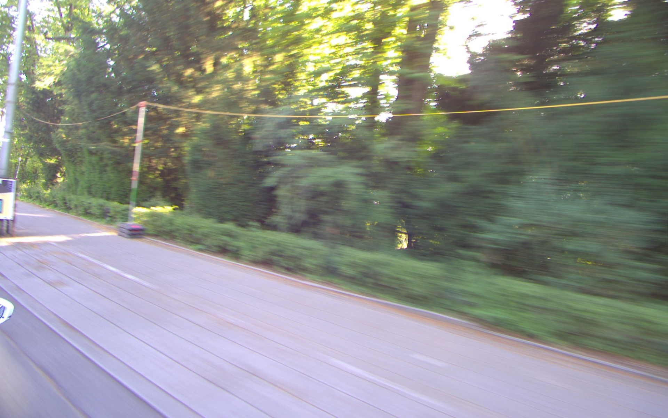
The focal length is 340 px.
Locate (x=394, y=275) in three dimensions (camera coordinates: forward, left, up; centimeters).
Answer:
(529, -90, -84)

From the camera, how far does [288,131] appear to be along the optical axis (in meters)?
8.00

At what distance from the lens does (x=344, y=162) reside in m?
8.30

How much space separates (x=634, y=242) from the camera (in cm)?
455

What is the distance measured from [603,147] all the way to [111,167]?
46.1ft

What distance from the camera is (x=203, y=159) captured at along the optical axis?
9.32 metres

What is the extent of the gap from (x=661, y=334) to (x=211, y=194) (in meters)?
9.15

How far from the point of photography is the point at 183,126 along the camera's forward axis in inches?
442

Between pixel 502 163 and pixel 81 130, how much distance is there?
15554mm

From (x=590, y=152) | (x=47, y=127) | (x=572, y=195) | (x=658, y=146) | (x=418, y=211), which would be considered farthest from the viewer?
(x=47, y=127)

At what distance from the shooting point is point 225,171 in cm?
897

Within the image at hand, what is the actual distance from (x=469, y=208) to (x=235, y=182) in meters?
5.76

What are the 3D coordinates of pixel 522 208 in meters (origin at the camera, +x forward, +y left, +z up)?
(5.28, -2.88, 0.14)

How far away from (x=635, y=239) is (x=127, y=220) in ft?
39.6

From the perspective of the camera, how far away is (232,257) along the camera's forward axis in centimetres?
774

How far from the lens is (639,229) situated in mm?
4540

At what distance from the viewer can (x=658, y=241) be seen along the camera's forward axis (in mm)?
4545

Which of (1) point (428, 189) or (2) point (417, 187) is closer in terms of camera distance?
(1) point (428, 189)

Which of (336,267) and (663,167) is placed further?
(336,267)

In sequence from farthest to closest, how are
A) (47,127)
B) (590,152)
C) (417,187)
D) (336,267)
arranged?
(47,127), (417,187), (336,267), (590,152)

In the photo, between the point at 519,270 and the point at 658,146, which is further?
the point at 519,270

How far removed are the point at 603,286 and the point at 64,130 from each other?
20588mm

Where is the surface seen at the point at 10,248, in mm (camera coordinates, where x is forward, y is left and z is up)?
(6671, 6313, -555)
